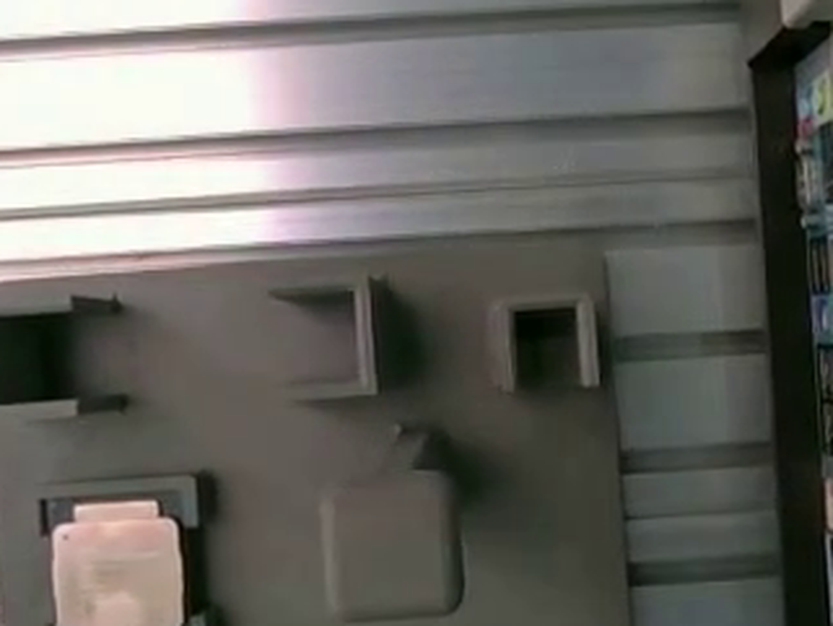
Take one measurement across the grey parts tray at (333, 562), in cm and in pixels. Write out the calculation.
Real size ≈ 21.7 cm
Edges: (1, 579), (621, 526)
Size in pixels = sqrt((621 - 1)^2 + (579 - 526)^2) = 622 px
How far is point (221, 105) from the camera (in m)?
0.368
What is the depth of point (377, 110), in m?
0.368
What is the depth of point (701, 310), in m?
0.367
